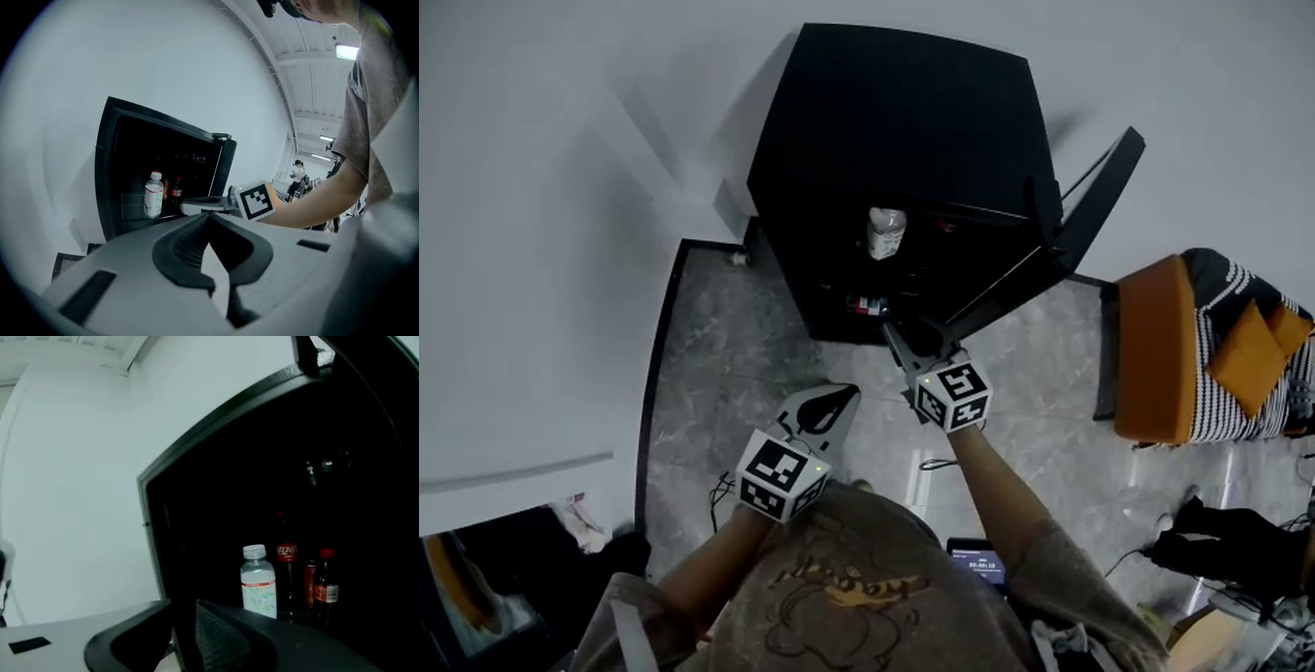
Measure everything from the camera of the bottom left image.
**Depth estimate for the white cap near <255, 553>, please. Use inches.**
about 9.4 in

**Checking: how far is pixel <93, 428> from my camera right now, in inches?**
about 29.8 in

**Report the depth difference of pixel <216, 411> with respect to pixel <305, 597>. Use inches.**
about -4.0 in

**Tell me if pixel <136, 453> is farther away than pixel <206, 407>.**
yep

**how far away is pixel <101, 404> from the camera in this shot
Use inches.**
about 33.2 in

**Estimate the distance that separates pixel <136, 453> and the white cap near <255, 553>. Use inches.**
about 41.7 in

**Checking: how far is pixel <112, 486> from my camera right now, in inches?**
about 30.2 in

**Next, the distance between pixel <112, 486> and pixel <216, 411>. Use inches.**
about 33.6 in

